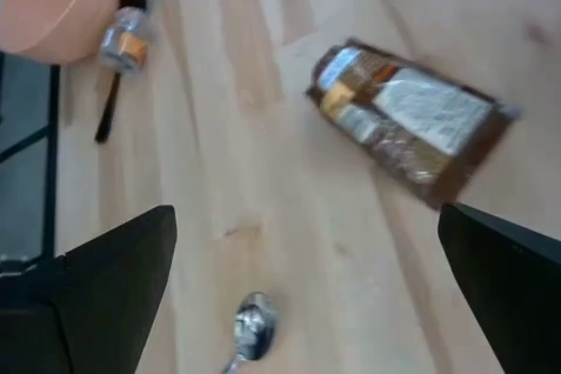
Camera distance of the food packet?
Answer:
roughly 9.8 inches
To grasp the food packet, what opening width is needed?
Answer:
roughly 2.8 inches
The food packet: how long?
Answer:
roughly 4.7 inches
